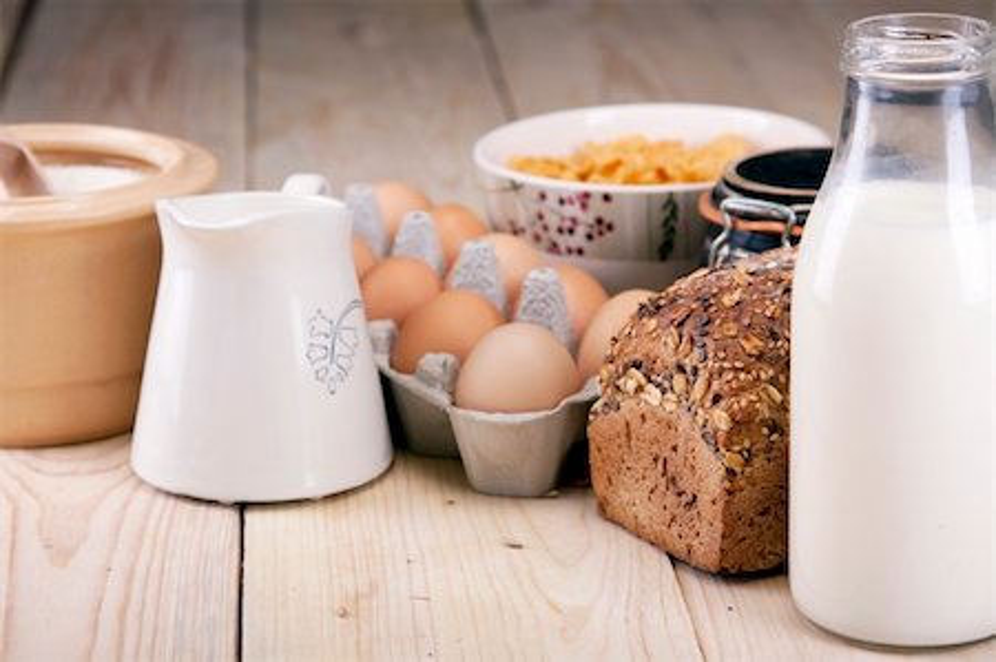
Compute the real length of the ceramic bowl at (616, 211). Approximately 0.15 m.
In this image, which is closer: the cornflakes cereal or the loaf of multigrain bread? The loaf of multigrain bread is nearer the lens.
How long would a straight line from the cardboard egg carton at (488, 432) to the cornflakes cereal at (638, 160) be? 0.25 m or so.
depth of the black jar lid 1.26 m or so.
